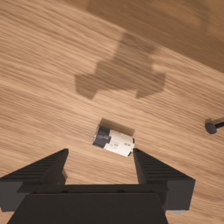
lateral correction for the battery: right 1.5 centimetres
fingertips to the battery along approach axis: 5.9 centimetres
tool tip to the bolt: 18.9 centimetres
